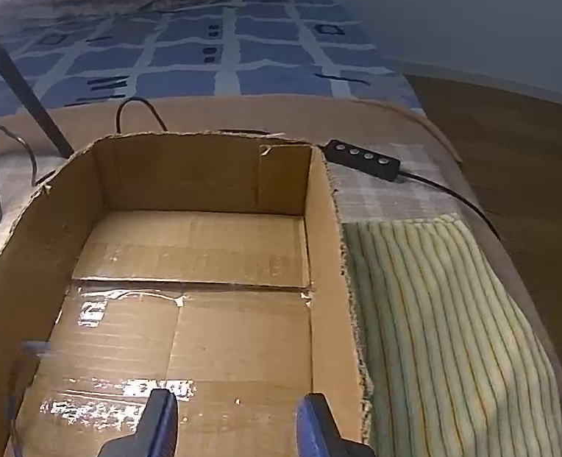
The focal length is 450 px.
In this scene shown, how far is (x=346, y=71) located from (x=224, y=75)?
0.186m

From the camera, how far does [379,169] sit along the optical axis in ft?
1.287

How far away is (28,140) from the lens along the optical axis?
0.443 metres

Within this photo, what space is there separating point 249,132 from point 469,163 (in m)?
0.896

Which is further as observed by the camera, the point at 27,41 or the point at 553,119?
the point at 553,119

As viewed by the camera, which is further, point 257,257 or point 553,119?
point 553,119

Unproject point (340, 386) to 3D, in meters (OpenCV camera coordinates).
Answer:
(0.026, 0.067, 0.185)

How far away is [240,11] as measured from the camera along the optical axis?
976mm

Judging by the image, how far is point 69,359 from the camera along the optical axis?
228mm

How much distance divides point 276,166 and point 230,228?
0.055 meters

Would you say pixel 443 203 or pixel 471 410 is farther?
pixel 443 203

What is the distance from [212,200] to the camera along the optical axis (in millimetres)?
331

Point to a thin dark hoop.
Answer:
(13,413)

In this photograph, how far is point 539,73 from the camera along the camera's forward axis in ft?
5.271

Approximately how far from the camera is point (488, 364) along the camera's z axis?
0.785ft

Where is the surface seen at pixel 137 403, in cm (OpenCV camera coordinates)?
(-7.2, 8.8, 20.9)

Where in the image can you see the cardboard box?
(331, 288)

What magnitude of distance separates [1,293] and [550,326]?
856 millimetres

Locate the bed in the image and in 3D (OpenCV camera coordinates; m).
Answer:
(434, 332), at (0.094, 0.060, 0.259)

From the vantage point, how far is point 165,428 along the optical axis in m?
0.097
